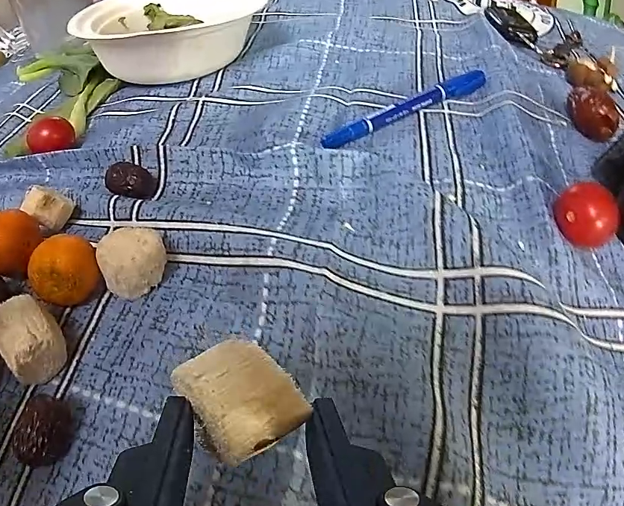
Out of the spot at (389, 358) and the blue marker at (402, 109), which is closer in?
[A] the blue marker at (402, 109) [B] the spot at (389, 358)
[B]
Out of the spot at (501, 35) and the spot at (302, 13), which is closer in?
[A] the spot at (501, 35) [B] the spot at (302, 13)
[A]
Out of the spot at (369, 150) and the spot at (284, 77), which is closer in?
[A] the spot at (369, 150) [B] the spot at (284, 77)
[A]
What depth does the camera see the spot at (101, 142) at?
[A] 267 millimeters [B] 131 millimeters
[A]
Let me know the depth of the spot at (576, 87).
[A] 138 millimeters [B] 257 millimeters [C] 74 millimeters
[B]
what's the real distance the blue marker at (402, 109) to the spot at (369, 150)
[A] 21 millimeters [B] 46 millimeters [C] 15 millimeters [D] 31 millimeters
[B]
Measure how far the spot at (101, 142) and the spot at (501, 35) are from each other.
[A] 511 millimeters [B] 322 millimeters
[B]
